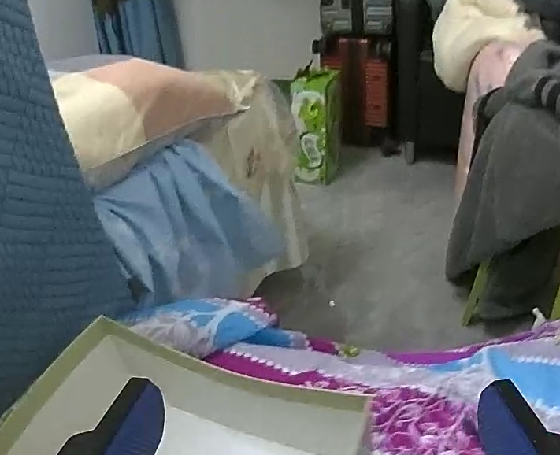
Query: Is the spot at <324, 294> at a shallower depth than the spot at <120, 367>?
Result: no
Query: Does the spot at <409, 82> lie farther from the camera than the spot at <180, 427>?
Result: yes
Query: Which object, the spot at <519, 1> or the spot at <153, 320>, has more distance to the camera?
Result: the spot at <519, 1>
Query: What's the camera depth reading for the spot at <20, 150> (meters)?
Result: around 0.389 metres
